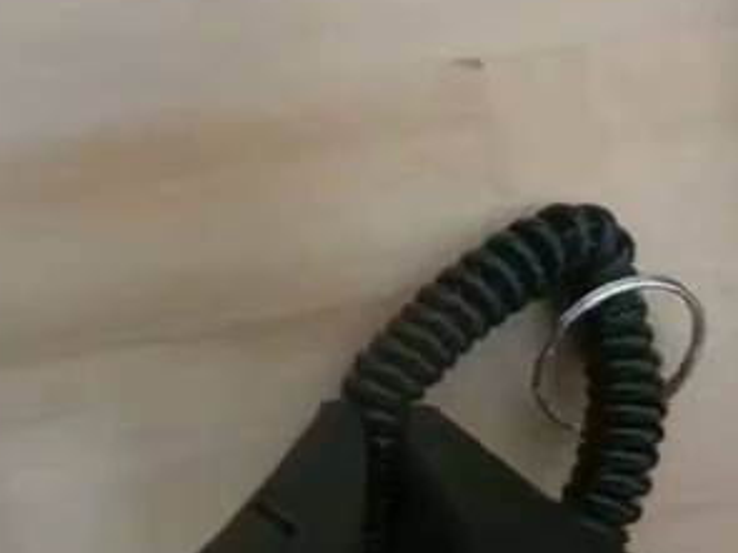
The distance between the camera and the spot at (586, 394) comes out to 11.0 centimeters.
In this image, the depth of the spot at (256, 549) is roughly 6.5 centimeters.
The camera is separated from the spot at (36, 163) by 9.8 centimeters.
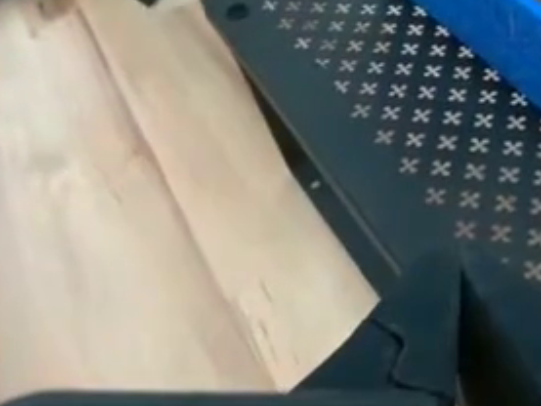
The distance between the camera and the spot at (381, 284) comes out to 33.9 centimeters.
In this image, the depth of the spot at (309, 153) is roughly 23.0 centimeters.
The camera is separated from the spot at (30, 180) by 46.5 centimeters.
